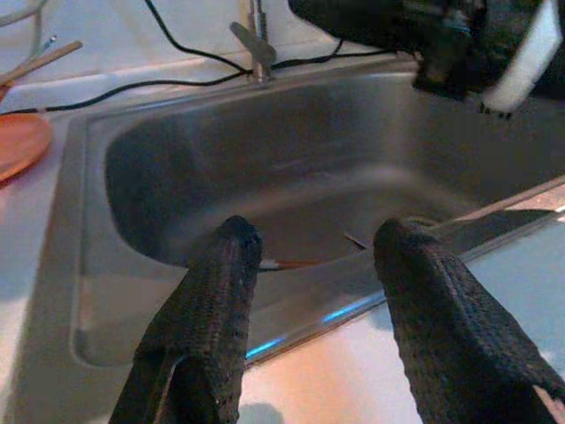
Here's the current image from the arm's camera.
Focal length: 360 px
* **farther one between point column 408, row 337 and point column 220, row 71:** point column 220, row 71
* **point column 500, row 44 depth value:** 12.7 cm
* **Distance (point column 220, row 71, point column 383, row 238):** 50.4 cm
